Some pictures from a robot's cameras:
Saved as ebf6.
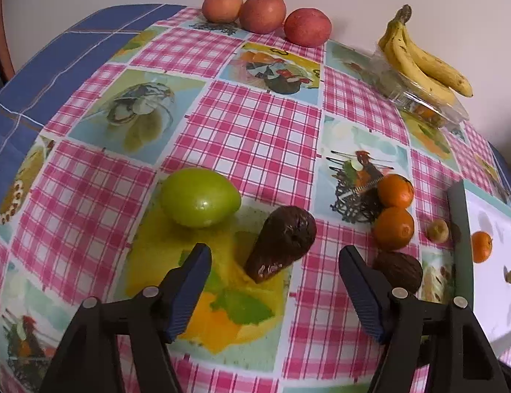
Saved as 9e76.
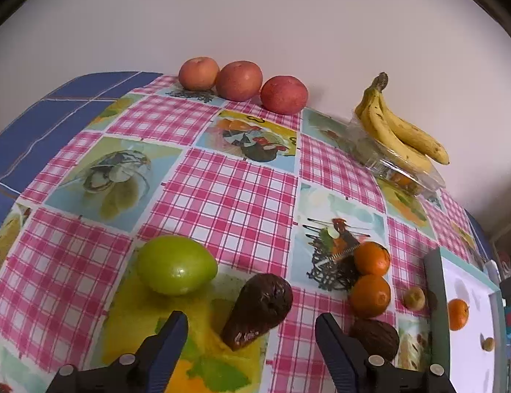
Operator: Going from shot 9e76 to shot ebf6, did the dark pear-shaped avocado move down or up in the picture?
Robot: Up
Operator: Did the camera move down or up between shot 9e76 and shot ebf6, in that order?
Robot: Down
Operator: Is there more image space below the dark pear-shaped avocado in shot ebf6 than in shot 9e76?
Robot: Yes
